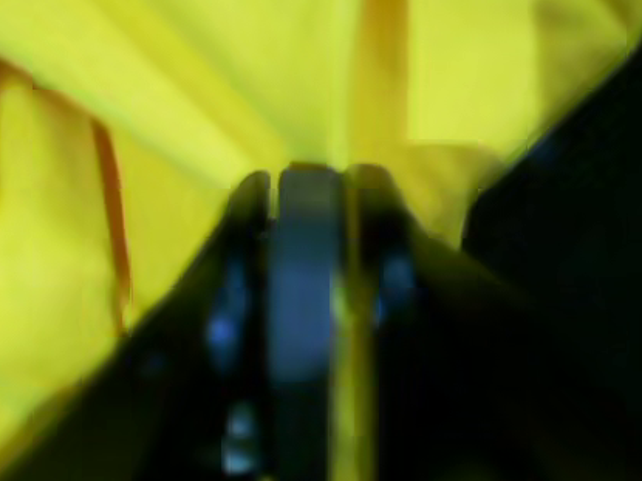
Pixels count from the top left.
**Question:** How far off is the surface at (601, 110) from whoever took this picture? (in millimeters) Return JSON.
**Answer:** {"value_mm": 159}

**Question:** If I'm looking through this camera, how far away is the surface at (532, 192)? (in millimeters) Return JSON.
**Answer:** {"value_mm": 162}

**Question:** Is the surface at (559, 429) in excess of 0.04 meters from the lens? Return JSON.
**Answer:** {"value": true}

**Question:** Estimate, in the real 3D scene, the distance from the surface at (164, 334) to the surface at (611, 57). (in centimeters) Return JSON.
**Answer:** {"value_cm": 10.9}

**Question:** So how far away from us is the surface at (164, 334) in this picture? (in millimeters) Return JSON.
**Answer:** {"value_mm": 84}

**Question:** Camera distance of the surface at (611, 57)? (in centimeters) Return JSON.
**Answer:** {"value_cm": 15.6}

